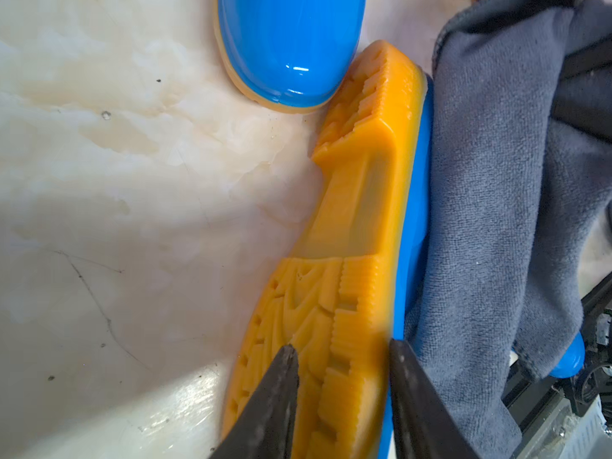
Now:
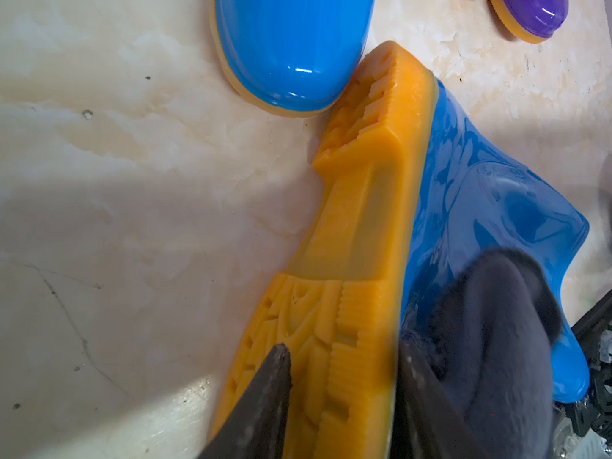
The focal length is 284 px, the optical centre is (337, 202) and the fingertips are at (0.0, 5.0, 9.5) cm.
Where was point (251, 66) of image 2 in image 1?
[253, 66]
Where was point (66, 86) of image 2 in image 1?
[86, 90]
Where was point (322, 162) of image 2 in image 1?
[320, 154]
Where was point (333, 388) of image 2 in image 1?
[336, 346]
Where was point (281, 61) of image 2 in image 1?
[280, 60]
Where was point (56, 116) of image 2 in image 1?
[79, 117]
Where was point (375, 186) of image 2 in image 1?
[371, 173]
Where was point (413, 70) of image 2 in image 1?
[403, 66]
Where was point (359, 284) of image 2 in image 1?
[358, 259]
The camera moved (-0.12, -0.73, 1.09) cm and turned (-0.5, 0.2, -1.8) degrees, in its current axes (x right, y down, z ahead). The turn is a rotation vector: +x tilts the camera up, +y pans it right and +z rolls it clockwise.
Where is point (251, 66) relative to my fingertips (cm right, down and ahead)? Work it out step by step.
In image 1: (253, 66)
Lens distortion: small
Without the rotation = (253, 66) rotated by (0.5, -0.2, 1.8) degrees = (256, 60)
Shift in y = 60 - 66 = -6 px, too small to triangulate
Depth ≈ 12.3 cm
Right of the camera ≈ -3.7 cm
Down from the camera ≈ -5.5 cm
From the fingertips = (right, down, depth) - fingertips = (-3.7, -5.5, 12.3) - (0.0, 5.0, 9.5) = (-3.7, -10.5, 2.8) cm
Between the fingers? no
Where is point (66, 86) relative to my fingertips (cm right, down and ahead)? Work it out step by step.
In image 1: (86, 90)
Lens distortion: small
Without the rotation = (86, 90) rotated by (0.5, -0.2, 1.8) degrees = (87, 79)
Shift in x = 87 - 66 = 21 px
Pixels from centre = 87 - 337 = -250 px
Depth = (focal length * move right - pixels from centre * move ahead) / shift = (284 * (-0.12) - (-250) * 1.09) / 21 = (-34.08 - (-272.5)) / 21 = 238.42 / 21 = 11.4 cm
Right of the camera ≈ -11.0 cm
Down from the camera ≈ -4.3 cm
From the fingertips = (right, down, depth) - fingertips = (-11.0, -4.3, 11.4) - (0.0, 5.0, 9.5) = (-11.0, -9.3, 1.9) cm
Between the fingers? no
